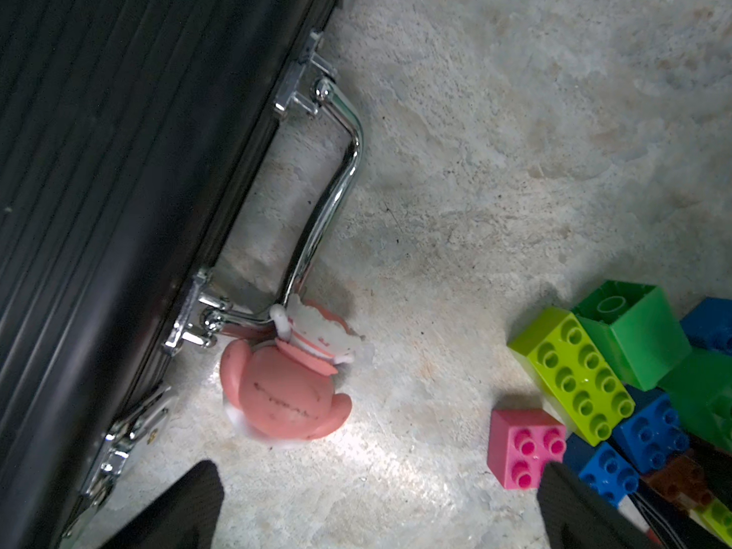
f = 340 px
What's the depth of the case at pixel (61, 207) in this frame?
about 9 cm
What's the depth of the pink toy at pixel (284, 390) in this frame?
about 13 cm
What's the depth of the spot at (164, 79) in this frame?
about 10 cm
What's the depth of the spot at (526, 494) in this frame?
about 19 cm
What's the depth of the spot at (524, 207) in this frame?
about 17 cm
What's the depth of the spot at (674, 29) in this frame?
about 18 cm
